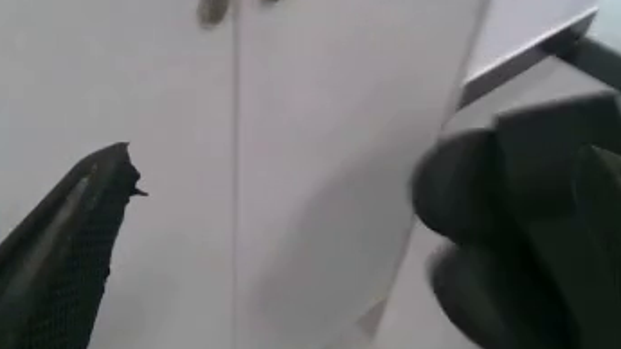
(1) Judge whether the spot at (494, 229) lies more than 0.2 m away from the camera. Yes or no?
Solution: Yes
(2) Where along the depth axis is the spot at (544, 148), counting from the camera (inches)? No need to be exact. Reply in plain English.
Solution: Relative to the camera, the spot at (544, 148) sits at a depth of 13 in.
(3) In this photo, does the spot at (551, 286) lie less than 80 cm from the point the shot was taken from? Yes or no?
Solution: Yes
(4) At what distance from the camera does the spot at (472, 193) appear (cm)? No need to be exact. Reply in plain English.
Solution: The camera is separated from the spot at (472, 193) by 35 cm.
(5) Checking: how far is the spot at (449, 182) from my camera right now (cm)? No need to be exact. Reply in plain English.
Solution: In camera coordinates, the spot at (449, 182) has a depth of 36 cm.
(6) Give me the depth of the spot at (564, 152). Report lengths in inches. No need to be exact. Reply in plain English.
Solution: The distance from the camera to the spot at (564, 152) is 13 in.
